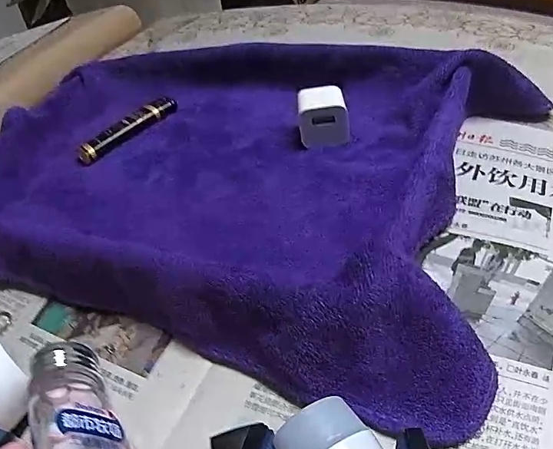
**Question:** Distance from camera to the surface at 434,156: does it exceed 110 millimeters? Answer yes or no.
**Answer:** Yes

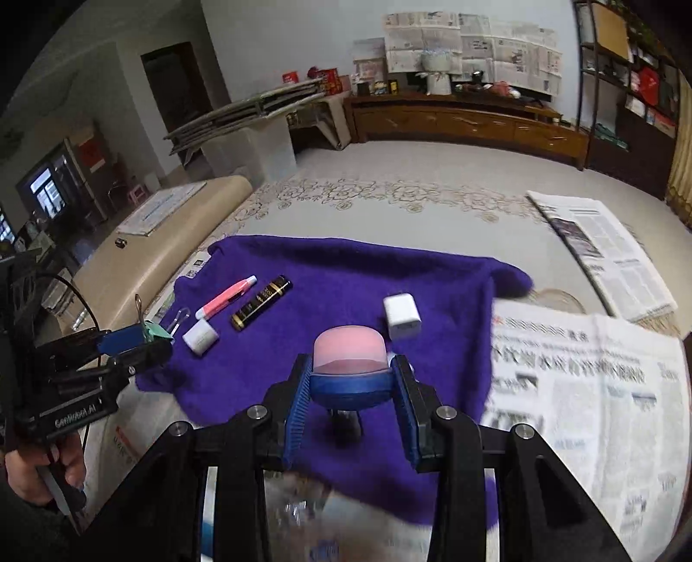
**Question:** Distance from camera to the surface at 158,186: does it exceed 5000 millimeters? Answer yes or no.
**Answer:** No

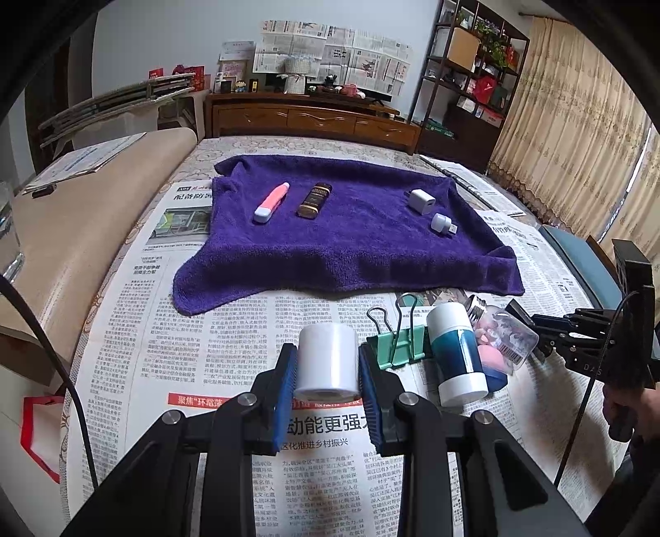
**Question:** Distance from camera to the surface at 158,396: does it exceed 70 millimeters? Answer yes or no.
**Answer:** Yes

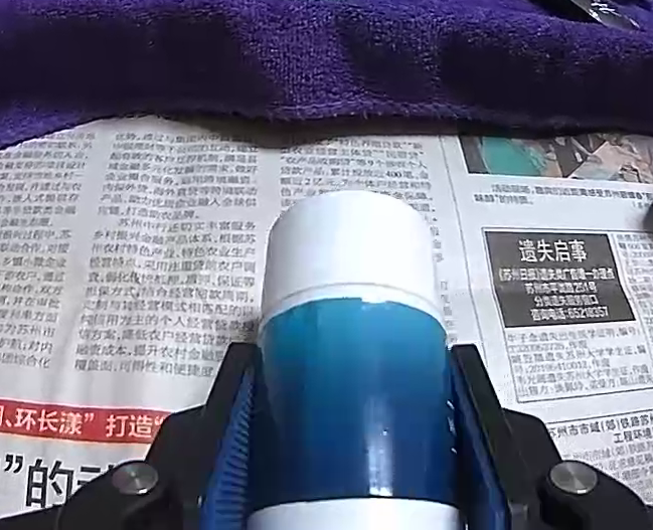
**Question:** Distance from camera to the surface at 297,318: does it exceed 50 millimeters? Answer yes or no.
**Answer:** Yes

